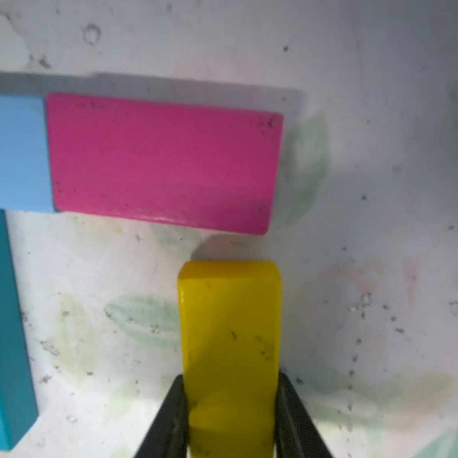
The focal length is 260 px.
### how much to nudge the hand left or right for the pink block at pixel x=160, y=163
Answer in cm.
1.6 centimeters to the left

### How far would the fingers have to move in a straight line to touch the short yellow block at pixel x=229, y=293 (cm)?
4.1 centimeters

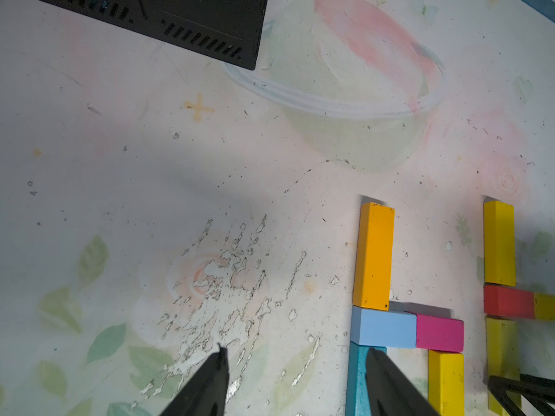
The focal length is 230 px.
### how much to nudge the hand left or right for the long yellow-orange block at pixel x=499, y=213
Answer in cm.
23.4 centimeters to the right

### How far would the fingers have to move in a straight line to touch the short blue block at pixel x=388, y=328 (cm)?
14.2 centimeters

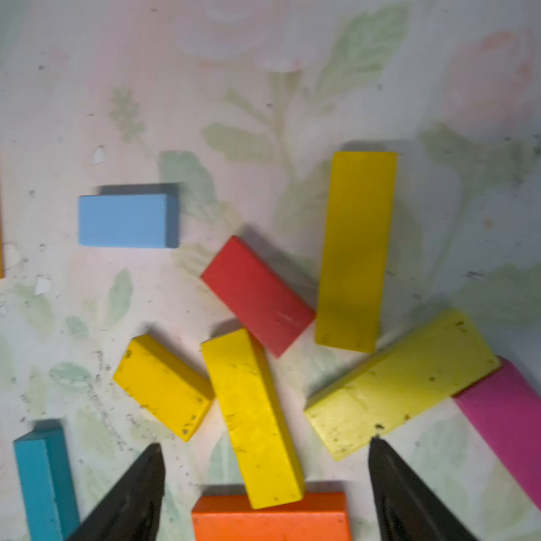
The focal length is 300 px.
### how much to nudge the hand left or right for the yellow long block at pixel x=442, y=357
Answer in cm.
8.5 centimeters to the right

### How far would the fingers have to move in a straight line to touch the short blue block at pixel x=39, y=449 (cm)?
19.3 centimeters

